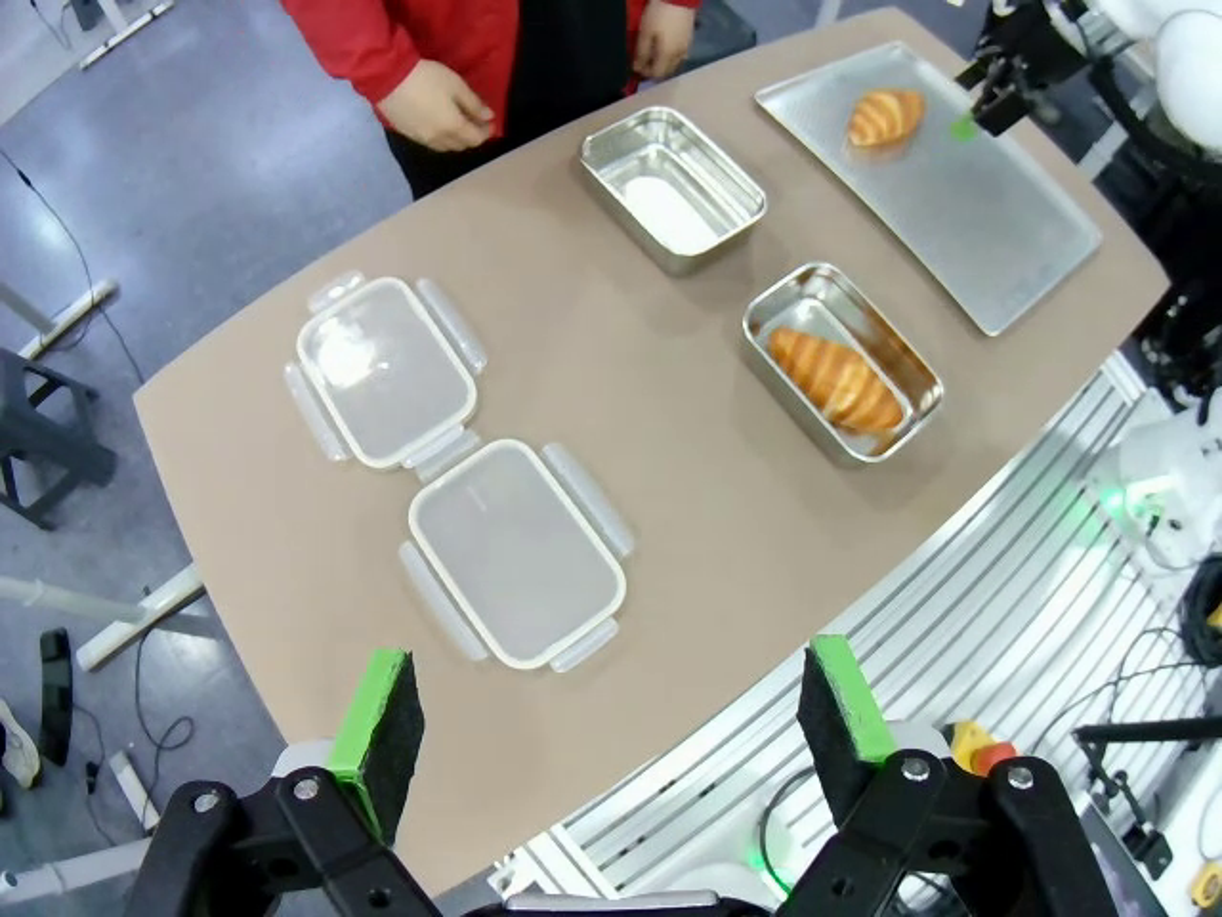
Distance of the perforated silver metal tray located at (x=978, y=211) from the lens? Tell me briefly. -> Looks like 0.731 m.
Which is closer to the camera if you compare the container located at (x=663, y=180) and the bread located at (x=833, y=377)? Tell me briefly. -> The bread, it seems.
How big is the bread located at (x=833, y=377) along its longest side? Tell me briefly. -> Approximately 0.130 m.
